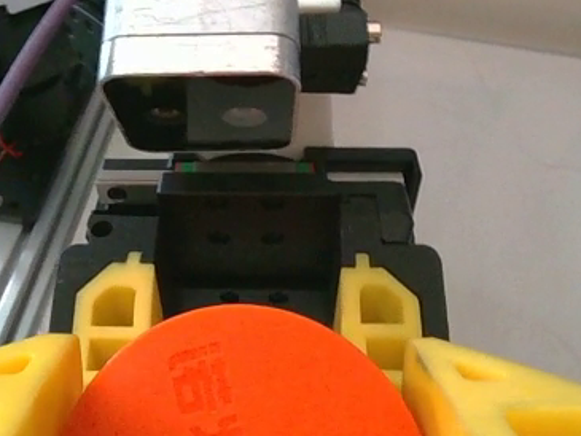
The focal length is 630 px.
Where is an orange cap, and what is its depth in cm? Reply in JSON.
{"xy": [236, 414], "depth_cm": 8.0}
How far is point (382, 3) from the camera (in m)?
0.772
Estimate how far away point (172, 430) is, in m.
0.080
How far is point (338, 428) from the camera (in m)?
0.079
